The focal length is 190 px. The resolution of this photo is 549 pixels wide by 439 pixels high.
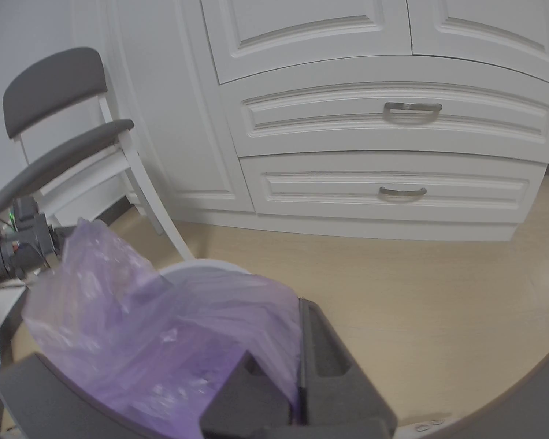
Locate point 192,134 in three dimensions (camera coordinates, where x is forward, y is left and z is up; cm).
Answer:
(47.8, 23.4, 23.3)

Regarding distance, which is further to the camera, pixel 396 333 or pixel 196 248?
pixel 196 248

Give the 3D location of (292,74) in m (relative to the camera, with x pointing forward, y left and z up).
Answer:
(0.299, -0.030, 0.275)

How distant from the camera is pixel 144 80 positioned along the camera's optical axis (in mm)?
412

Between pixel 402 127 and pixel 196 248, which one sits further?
pixel 196 248

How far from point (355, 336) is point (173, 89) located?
2.341 ft

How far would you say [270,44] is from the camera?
27.7cm

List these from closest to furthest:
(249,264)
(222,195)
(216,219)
(249,264) → (222,195) → (216,219)

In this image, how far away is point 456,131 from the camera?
0.785 ft

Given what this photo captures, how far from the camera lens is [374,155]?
346mm

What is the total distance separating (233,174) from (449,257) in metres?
0.630

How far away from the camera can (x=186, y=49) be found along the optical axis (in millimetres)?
326

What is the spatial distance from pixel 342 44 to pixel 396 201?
35.5 cm

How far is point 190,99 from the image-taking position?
41.0 cm

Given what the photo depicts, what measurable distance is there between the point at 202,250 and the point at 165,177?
0.301 metres

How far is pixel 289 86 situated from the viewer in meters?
0.317

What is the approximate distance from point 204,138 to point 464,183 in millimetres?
653

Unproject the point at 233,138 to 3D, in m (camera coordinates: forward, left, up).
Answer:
(0.439, 0.104, 0.196)

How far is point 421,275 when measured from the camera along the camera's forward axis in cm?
36.5

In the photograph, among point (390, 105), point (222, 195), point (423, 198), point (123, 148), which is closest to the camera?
point (390, 105)

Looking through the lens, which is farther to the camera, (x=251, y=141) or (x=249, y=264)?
(x=249, y=264)

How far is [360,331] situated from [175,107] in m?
0.694

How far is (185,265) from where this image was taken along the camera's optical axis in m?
0.228
